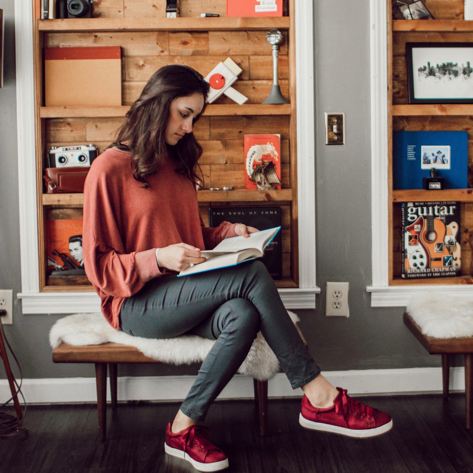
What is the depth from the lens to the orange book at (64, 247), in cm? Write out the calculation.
Edges: (64, 219), (64, 274)
Actual size parallel to the image plane ≈ 23.0 cm
Size in pixels = 274 - 219 = 55 px
Focal length ≈ 640 px
Depth = focal length × actual size / size in pixels = 640 × 23.0 / 55 = 267.6 cm
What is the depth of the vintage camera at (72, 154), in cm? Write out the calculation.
Edges: (48, 157), (97, 155)
Actual size parallel to the image plane ≈ 19.8 cm
Size in pixels = √((97 - 48)² + (157 - 155)²) = 49 px
Depth = focal length × actual size / size in pixels = 640 × 19.8 / 49 = 258.6 cm
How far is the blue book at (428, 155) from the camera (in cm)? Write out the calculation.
Edges: (393, 160), (468, 160)
Actual size parallel to the image plane ≈ 31.4 cm
Size in pixels = 468 - 393 = 75 px
Depth = focal length × actual size / size in pixels = 640 × 31.4 / 75 = 267.9 cm
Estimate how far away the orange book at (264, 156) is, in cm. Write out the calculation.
Edges: (262, 134), (263, 189)
Actual size parallel to the image plane ≈ 22.6 cm
Size in pixels = √((263 - 262)² + (189 - 134)²) = 55 px
Depth = focal length × actual size / size in pixels = 640 × 22.6 / 55 = 263.0 cm
